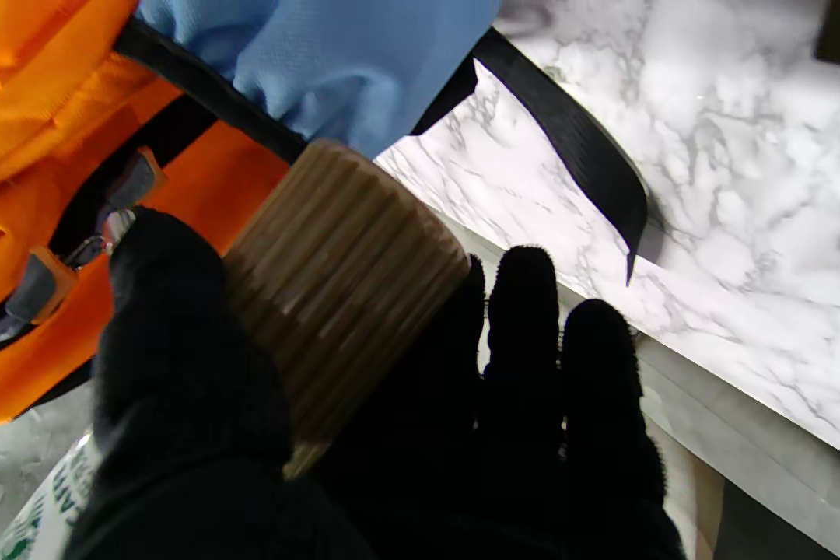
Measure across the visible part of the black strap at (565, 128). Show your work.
True span: about 13.6 cm
Edge pixels: (503, 36), (640, 239)
Span in the image = sqrt((640 - 503)^2 + (239 - 36)^2) = 245 px
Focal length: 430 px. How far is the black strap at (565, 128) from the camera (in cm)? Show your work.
Depth = focal length * true span / span in the image = 430 * 13.6 / 245 = 23.9 cm
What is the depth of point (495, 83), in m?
0.246
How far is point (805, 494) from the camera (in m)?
0.518
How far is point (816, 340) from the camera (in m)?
0.240
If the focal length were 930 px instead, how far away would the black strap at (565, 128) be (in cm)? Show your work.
Depth = focal length * true span / span in the image = 930 * 13.6 / 245 = 51.6 cm
